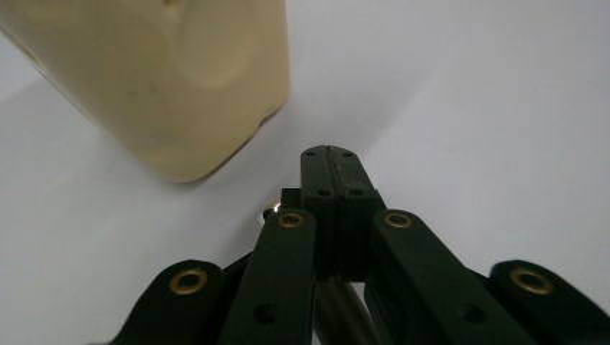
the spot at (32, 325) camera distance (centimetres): 11.5
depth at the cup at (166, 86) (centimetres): 9.3
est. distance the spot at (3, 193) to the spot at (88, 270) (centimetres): 6.2
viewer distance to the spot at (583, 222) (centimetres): 12.8
